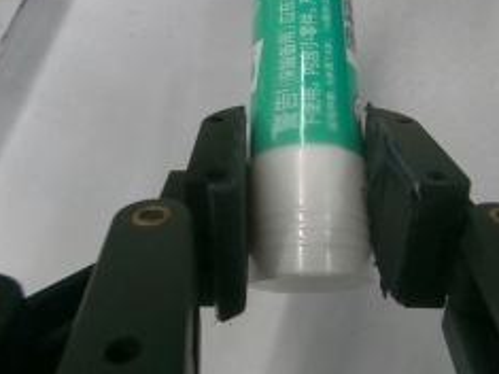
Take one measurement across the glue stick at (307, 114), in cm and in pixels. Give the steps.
Actual size ≈ 2.1 cm
Opposite edges: (251, 114), (355, 114)
Size in pixels = 355 - 251 = 104 px
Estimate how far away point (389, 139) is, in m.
0.087
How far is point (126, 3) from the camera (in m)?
0.194
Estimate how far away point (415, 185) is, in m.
0.075
